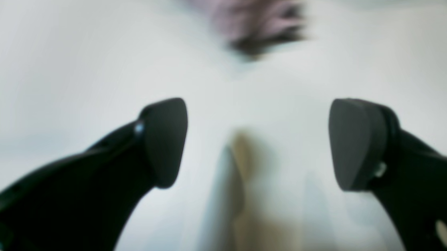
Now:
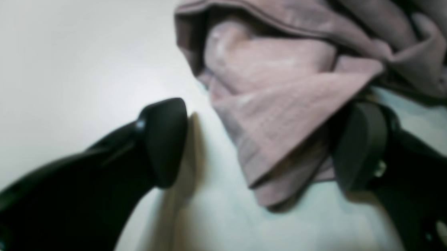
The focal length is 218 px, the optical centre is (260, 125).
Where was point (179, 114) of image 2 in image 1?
on the gripper
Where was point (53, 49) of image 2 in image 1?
out of view
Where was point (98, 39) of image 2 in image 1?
out of view
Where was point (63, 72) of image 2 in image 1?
out of view
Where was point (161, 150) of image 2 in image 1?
on the gripper
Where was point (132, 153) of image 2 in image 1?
on the gripper
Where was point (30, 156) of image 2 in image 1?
out of view
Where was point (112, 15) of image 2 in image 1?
out of view
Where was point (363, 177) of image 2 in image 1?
on the gripper
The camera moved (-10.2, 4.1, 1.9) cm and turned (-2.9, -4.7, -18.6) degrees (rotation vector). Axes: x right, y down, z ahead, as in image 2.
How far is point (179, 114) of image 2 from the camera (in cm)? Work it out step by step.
In image 1: it moves with the camera, so can't triangulate
Depth ≈ 9.2 cm
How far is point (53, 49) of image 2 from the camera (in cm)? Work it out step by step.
In image 1: out of view, so can't triangulate
Depth ≈ 12.4 cm
